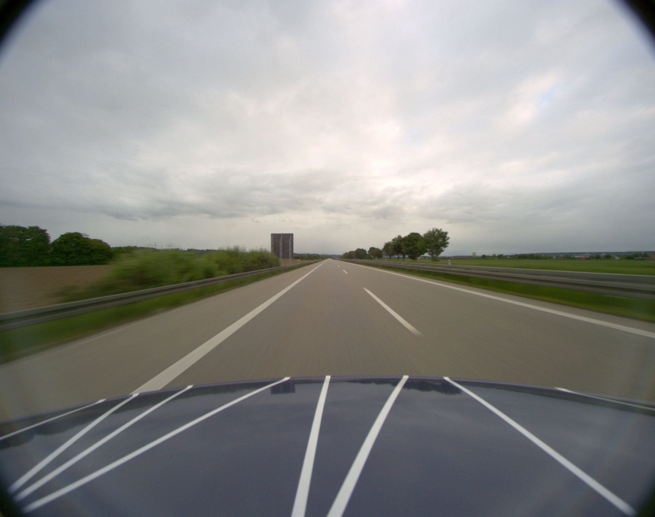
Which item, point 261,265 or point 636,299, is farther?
point 261,265

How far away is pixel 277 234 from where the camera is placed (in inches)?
1800

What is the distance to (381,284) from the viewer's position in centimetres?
1356

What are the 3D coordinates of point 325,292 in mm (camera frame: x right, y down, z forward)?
(-167, 1511, 10927)

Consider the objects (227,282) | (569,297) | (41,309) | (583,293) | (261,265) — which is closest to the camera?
(583,293)

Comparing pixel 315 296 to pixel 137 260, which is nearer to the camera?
pixel 315 296

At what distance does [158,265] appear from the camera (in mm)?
13016

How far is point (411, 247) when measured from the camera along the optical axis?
78061 millimetres

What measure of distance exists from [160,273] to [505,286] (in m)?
17.0

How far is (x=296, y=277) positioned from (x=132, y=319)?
1397cm

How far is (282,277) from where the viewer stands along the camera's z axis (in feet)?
67.4

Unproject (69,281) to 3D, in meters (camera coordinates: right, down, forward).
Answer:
(-41.70, 3.22, 37.05)

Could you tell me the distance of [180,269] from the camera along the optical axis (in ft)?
45.8

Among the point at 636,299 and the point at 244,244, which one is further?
the point at 244,244

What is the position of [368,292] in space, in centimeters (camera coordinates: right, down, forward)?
(184, 145, 1077)

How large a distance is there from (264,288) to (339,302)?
624cm

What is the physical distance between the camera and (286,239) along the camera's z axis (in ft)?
150

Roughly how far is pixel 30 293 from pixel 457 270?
4113 centimetres

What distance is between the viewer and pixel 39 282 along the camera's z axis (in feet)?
114

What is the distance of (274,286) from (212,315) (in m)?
6.97

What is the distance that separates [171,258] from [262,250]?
55.2 ft

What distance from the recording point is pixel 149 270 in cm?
1273

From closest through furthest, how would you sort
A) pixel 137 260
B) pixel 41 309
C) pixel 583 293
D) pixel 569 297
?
pixel 583 293, pixel 569 297, pixel 137 260, pixel 41 309
